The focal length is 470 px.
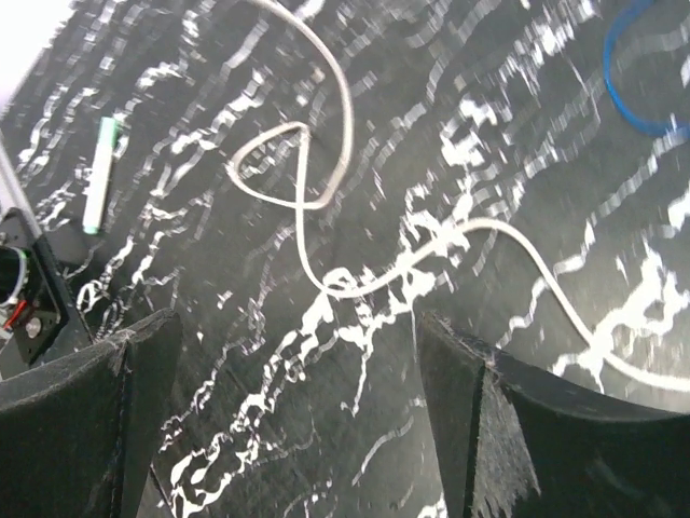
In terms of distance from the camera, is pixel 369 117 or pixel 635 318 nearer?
pixel 635 318

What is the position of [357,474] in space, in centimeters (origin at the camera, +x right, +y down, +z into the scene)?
(0.7, 12.6, 27.2)

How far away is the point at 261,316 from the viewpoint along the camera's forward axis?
33.2 centimetres

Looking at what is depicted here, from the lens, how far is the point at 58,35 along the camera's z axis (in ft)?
1.933

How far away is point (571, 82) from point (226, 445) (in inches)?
12.38

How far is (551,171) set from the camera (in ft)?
0.862

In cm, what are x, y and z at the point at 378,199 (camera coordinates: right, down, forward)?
(2.2, -3.9, 31.0)

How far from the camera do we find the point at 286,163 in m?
0.354

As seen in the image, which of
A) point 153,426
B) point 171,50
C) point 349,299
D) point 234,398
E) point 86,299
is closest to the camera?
point 153,426

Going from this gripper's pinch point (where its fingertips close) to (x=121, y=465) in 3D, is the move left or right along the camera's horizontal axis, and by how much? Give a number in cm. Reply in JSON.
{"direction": "left", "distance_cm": 3.4}

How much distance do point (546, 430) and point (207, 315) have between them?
31.8 cm

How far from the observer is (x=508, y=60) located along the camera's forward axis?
0.290 m

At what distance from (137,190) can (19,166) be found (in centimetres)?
25.0

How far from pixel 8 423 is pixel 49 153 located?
0.577 metres

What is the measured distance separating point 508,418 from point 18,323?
54.0 cm

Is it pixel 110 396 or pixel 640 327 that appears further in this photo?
pixel 640 327

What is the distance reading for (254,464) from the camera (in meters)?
0.306

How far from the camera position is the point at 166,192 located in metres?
0.412

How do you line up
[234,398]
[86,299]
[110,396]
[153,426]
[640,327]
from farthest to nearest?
[86,299] > [234,398] > [640,327] > [153,426] > [110,396]

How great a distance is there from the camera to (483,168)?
0.281 m

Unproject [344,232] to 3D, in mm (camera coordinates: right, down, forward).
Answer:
(-1, -18, 315)

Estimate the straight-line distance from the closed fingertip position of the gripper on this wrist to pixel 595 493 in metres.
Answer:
0.101

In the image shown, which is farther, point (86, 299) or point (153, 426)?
point (86, 299)

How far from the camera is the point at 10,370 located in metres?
0.464

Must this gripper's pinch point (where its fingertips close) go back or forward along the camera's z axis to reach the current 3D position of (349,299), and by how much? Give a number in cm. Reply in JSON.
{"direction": "forward", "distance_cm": 15.3}

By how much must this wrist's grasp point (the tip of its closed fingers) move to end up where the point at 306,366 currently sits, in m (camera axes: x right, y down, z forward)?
(-0.010, 0.051, 0.157)

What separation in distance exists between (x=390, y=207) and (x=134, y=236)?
0.252m
